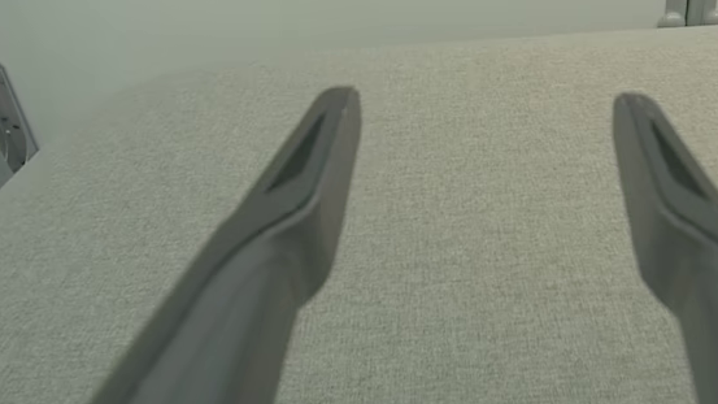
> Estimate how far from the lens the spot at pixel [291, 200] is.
The spot at pixel [291, 200] appears at a camera distance of 8.5 cm.
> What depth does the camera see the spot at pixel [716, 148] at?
Seen from the camera, the spot at pixel [716, 148] lies at a depth of 33.5 cm.
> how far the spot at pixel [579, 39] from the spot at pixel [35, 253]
As the crow flies, the spot at pixel [579, 39] to the spot at pixel [35, 253] is 39.9 cm.
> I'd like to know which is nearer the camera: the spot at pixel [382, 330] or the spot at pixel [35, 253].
Checking the spot at pixel [382, 330] against the spot at pixel [35, 253], the one with less depth is the spot at pixel [382, 330].
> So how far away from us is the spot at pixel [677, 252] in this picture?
The distance between the lens and the spot at pixel [677, 252] is 7.8 cm.
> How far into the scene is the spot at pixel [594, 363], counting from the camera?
Looking through the camera, the spot at pixel [594, 363] is about 25.5 cm away.
